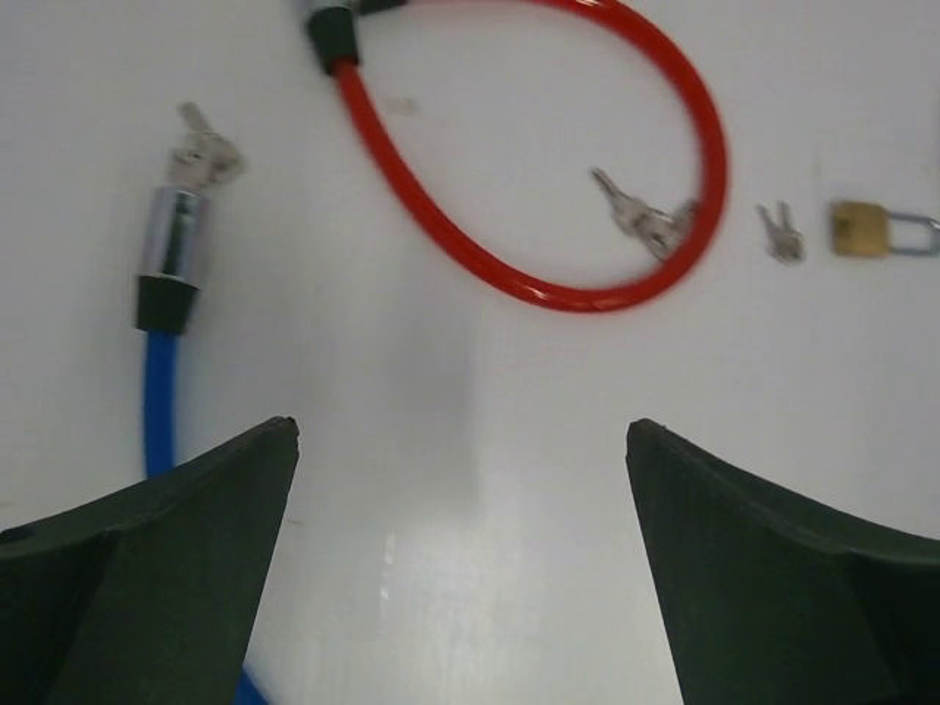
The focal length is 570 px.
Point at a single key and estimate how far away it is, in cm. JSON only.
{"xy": [779, 232], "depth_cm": 31.2}
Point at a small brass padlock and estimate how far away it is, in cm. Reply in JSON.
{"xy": [864, 228], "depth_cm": 31.0}
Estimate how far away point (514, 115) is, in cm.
29.4
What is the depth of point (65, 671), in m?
0.067
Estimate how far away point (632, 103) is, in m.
0.307
